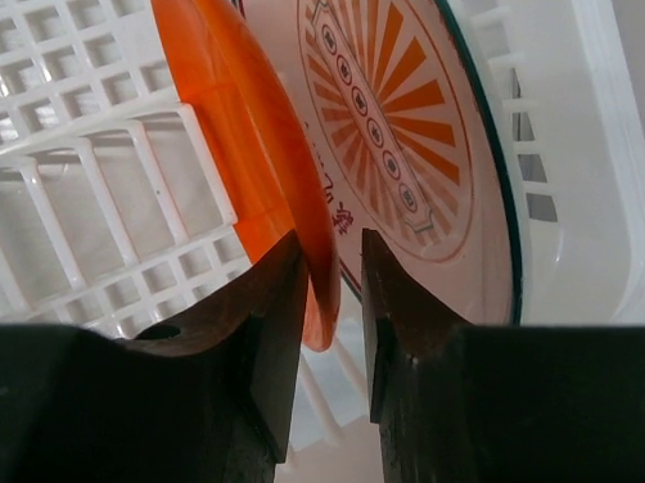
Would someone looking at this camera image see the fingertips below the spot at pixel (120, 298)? no
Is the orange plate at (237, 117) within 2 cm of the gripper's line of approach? no
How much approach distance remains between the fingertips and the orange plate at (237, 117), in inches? roughly 3 in
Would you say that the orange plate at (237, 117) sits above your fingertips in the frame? yes
